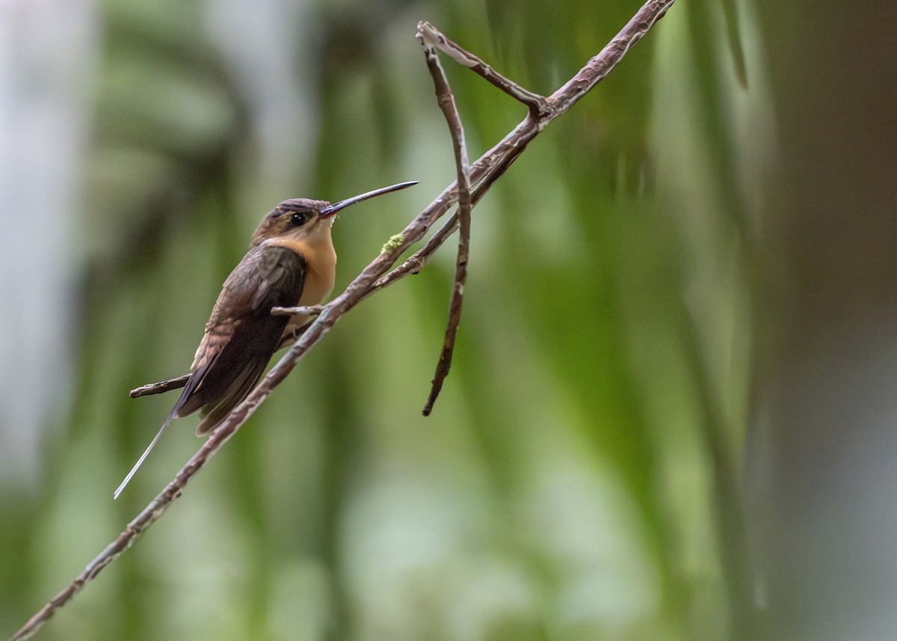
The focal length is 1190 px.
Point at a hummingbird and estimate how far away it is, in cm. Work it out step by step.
Pixel: (250, 303)
Endpoints: (116, 497), (395, 184)
Apparent span = √((395 - 116)² + (497 - 184)²) = 419 px
True span ≈ 12.2 cm
Distance = focal length · true span / apparent span = 1190 · 12.2 / 419 = 34.6 cm
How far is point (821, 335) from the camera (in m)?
0.46
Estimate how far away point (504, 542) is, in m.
0.43
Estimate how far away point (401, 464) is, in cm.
42.9
